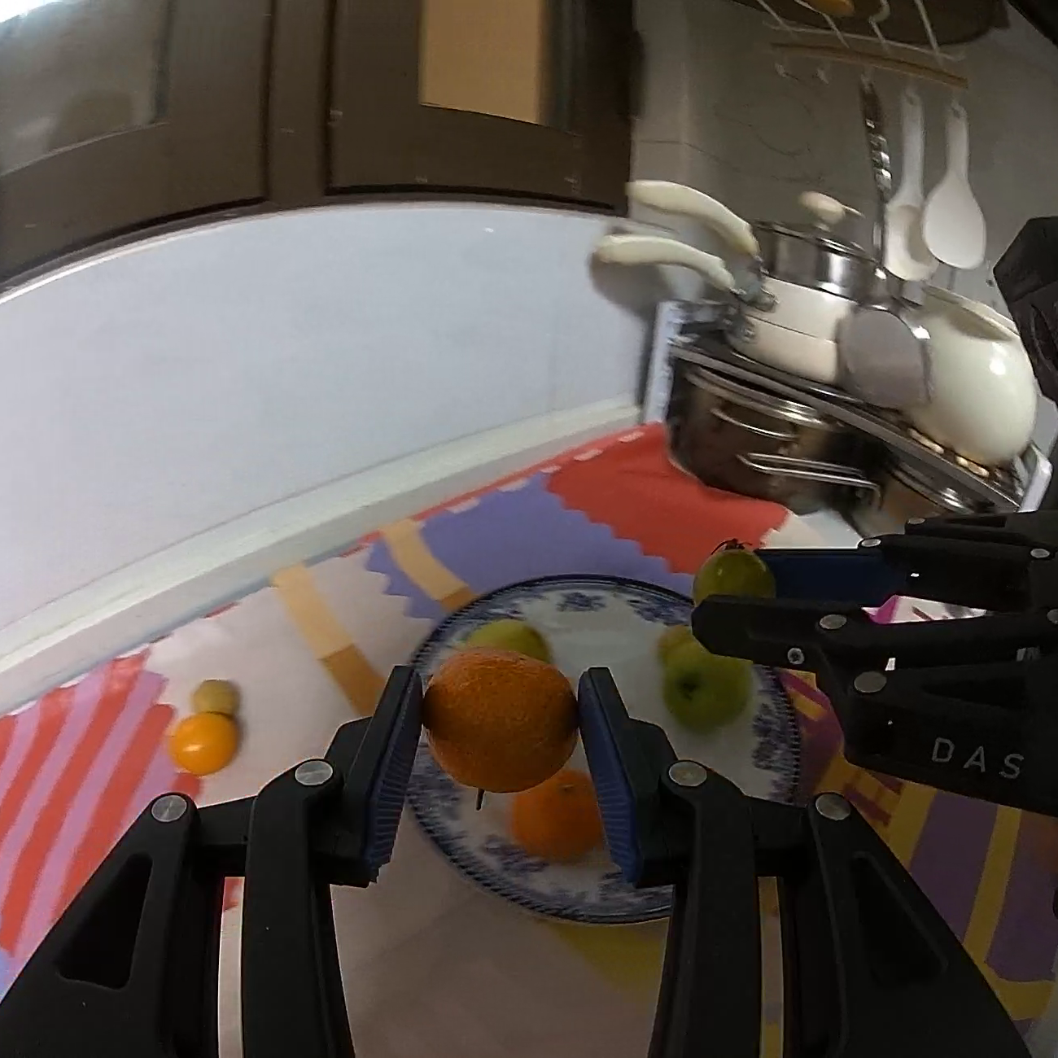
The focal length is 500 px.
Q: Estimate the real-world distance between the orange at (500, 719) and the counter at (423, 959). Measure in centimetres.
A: 13.8
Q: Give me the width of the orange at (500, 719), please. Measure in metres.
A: 0.037
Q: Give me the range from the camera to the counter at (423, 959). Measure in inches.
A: 6.0
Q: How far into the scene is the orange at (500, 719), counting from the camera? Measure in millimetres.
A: 108
